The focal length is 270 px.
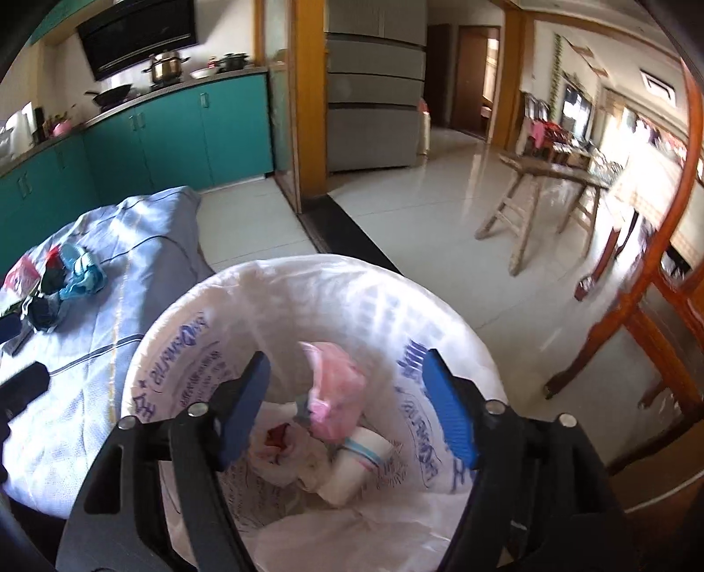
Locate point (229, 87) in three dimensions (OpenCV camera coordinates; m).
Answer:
(-0.716, -1.197, 1.197)

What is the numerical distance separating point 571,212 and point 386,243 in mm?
1273

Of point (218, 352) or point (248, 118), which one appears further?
point (248, 118)

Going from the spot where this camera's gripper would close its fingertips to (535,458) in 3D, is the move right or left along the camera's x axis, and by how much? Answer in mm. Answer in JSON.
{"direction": "right", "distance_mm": 52}

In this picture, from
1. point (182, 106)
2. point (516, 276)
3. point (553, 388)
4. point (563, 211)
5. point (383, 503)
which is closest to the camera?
point (383, 503)

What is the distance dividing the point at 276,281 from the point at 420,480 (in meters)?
0.236

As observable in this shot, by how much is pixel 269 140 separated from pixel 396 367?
68.71 inches

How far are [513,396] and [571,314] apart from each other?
1.802 feet

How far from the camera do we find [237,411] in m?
0.073

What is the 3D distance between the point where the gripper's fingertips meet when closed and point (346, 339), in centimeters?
17.8

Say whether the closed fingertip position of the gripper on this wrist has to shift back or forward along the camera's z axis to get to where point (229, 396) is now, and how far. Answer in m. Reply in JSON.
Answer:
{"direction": "back", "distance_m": 0.052}

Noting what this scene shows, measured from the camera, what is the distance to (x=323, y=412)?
24.3 cm

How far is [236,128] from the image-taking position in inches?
54.92

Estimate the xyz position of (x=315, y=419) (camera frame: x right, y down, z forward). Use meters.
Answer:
(-0.033, 0.135, 0.247)

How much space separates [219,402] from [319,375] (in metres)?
0.181

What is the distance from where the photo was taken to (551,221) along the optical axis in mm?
1475

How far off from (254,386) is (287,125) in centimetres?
138.9

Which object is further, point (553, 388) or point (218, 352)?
point (553, 388)

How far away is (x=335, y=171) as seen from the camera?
175.2 centimetres

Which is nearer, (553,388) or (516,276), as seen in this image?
(553,388)

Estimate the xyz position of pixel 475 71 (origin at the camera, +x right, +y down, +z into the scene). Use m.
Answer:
(2.201, -3.700, 3.185)

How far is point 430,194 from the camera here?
5.200 ft

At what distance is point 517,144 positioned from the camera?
2.949 meters

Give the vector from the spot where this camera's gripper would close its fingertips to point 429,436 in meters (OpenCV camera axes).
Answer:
(0.074, 0.103, 0.085)

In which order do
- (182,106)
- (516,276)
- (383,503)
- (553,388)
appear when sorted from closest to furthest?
(383,503)
(553,388)
(516,276)
(182,106)

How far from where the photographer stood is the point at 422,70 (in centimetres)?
139.7

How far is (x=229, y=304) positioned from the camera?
237 millimetres
